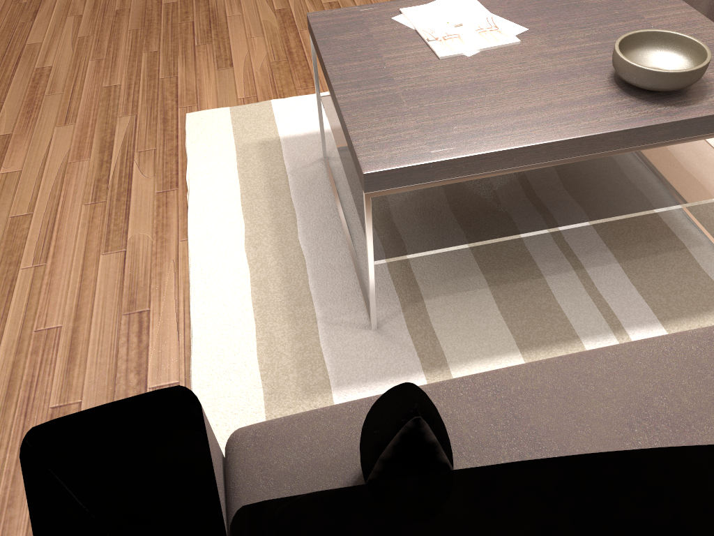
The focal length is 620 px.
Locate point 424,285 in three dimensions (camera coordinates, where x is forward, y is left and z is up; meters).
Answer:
(1.86, -0.20, -0.05)

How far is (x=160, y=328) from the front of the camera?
1.81m

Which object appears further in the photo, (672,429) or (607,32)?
(607,32)

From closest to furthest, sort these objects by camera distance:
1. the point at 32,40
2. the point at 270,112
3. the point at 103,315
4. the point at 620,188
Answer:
the point at 620,188 < the point at 103,315 < the point at 270,112 < the point at 32,40

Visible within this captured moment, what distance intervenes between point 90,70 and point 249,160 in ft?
3.80

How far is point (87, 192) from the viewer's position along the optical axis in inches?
89.7

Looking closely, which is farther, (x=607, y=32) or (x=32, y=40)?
(x=32, y=40)

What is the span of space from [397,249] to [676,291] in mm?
856

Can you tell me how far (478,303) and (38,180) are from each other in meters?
1.71

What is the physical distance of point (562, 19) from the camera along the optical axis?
1.82 m

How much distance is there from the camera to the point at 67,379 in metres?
1.70

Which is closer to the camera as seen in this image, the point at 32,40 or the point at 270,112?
the point at 270,112

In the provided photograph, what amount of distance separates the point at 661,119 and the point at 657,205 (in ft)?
0.99

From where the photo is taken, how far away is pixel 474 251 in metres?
1.95

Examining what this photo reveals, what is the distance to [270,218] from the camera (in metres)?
2.11

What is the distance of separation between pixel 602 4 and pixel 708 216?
0.76m

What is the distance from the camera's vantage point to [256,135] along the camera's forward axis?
97.1 inches

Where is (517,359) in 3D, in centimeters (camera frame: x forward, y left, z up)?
(166, -43, -24)

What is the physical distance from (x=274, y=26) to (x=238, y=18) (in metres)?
0.24

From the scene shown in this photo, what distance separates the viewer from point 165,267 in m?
1.98

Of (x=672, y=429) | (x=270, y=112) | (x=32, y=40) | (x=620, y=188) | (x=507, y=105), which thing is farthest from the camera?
(x=32, y=40)

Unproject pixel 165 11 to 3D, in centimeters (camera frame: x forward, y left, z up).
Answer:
(336, 104, 139)

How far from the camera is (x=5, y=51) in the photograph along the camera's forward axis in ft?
10.2
